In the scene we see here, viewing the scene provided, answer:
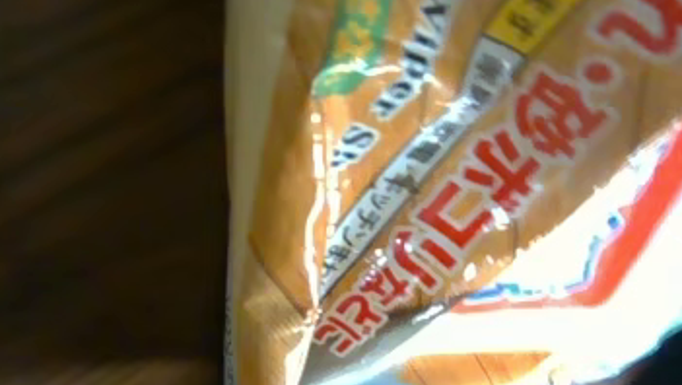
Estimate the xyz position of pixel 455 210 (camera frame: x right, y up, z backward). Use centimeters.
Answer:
(1.6, -0.3, -9.6)

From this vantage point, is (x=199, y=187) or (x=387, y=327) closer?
(x=199, y=187)

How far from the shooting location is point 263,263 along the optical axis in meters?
0.079

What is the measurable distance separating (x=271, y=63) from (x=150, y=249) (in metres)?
0.028

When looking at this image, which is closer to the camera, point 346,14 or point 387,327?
point 346,14

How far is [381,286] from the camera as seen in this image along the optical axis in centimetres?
9.9

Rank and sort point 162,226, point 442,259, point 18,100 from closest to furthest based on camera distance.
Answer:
point 18,100
point 162,226
point 442,259

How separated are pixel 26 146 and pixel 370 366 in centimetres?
6.8

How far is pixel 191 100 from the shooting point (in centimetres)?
7.5

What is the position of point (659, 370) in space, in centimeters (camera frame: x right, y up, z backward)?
(20.5, -11.6, -43.2)

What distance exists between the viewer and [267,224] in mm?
78

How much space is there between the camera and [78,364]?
7.7 centimetres

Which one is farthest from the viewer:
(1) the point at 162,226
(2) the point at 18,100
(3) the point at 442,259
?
(3) the point at 442,259

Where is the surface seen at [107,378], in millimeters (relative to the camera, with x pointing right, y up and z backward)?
(-32, -25, -82)

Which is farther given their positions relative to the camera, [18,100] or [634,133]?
[634,133]

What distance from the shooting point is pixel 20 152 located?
0.200 feet

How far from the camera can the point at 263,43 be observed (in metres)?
0.073

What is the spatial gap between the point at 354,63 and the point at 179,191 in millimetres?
27

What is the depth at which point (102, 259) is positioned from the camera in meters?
0.074

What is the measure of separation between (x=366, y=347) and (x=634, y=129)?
0.168ft

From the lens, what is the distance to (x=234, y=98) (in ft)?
0.251
